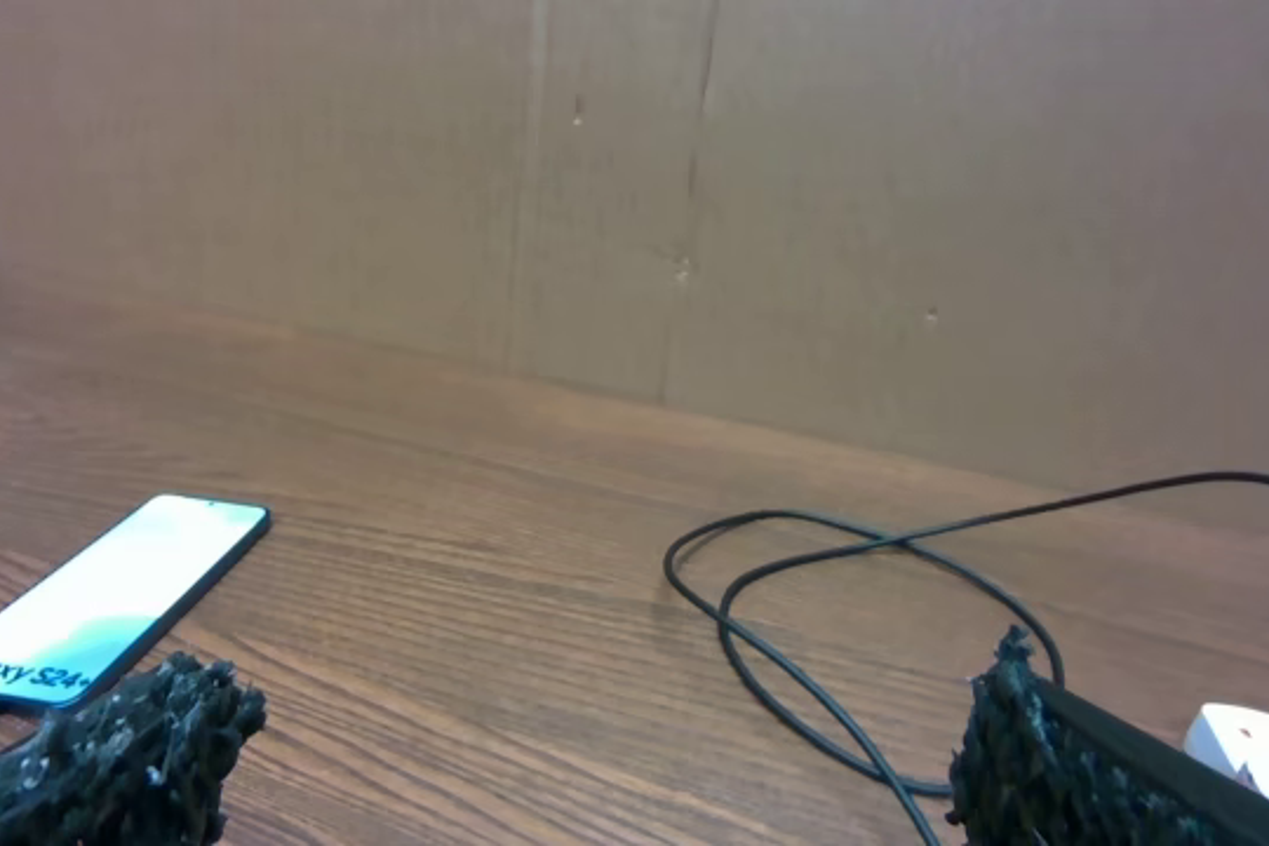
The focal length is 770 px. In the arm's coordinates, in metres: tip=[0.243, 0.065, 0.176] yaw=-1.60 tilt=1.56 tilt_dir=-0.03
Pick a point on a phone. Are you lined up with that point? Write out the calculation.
Phone: pixel (52, 649)
Spot straight below the gripper: below the image
Error right in the image ≈ -0.232 m
Error up in the image ≈ 0.187 m
Image right, in the arm's axes = (cos(yaw), sin(yaw)) = (cos(-1.60), sin(-1.60)) = (-0.029, -1.000)
Image up, in the arm's axes = (-sin(yaw), cos(yaw)) = (1.000, -0.029)
Move = error right × image right + error up × image up = -0.232 × (-0.029, -1.000) + 0.187 × (1.000, -0.029) = (0.194, 0.227) m
Target = tip + move = (0.243, 0.065) + (0.194, 0.227) = (0.437, 0.292) m
Length of the move = √(0.194² + 0.227²) = 0.299 m
Lined up (within 0.02 m)? 0.299 ≥ 0.02, so no
